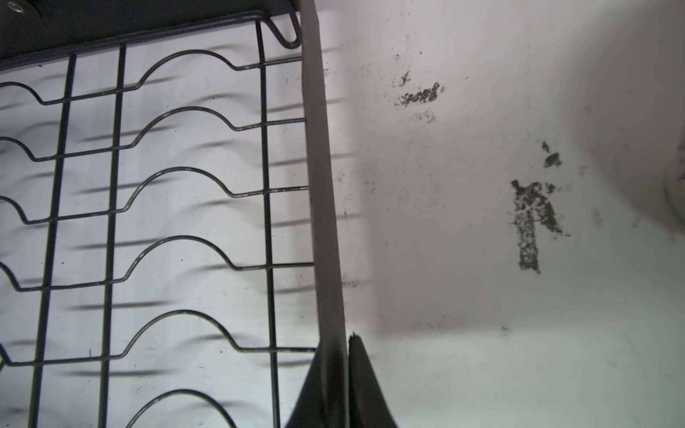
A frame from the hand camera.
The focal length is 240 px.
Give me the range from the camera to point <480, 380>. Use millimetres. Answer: about 122 millimetres
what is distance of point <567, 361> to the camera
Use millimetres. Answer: about 119 millimetres
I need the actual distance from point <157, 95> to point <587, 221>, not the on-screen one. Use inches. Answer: about 10.4 inches
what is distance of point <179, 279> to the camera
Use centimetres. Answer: about 13.9 centimetres
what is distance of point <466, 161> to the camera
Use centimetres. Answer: about 14.0 centimetres
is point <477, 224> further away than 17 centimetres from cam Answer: nope
